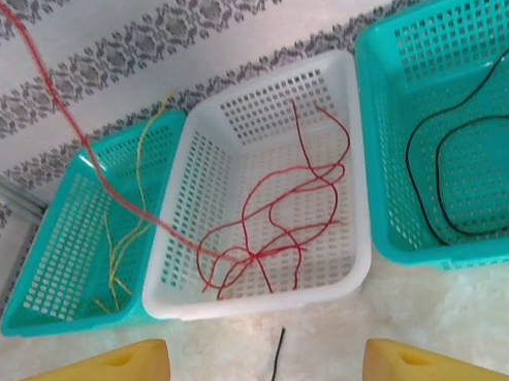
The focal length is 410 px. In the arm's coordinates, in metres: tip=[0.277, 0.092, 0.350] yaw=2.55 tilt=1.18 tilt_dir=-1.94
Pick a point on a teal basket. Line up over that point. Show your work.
Teal basket: pixel (507, 170)
Going straight down, the gripper lands: below the image
Offset right in the image ≈ 0.129 m
Offset up in the image ≈ 0.276 m
Image right, in the arm's axes = (cos(yaw), sin(yaw)) = (cos(2.55), sin(2.55)) = (-0.830, 0.558)
Image up, in the arm's axes = (-sin(yaw), cos(yaw)) = (-0.558, -0.830)
Move = offset right × image right + offset up × image up = 0.129 × (-0.830, 0.558) + 0.276 × (-0.558, -0.830) = (-0.261, -0.157) m
New position = tip + move = (0.277, 0.092) + (-0.261, -0.157) = (0.016, -0.065) m
Distance to move = √((-0.261)² + (-0.157)²) = 0.305 m
Already lined up (within 0.02 m)? 0.305 ≥ 0.02, so no
